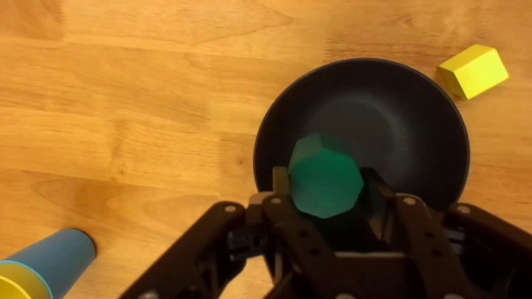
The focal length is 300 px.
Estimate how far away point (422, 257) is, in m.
0.086
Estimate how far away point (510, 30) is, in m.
0.265
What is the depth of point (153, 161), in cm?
35.1
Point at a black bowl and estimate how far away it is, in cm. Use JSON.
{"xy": [361, 120], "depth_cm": 30.1}
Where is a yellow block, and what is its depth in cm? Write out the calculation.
Pixel: (478, 72)
Edge pixels: (460, 52), (482, 92)
Apparent size = √((482 − 460)² + (92 − 52)²) = 46 px
True size ≈ 4.1 cm
Depth = focal length × true size / apparent size = 300 × 4.1 / 46 = 26.7 cm
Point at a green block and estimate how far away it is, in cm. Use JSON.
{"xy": [326, 195], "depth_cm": 15.8}
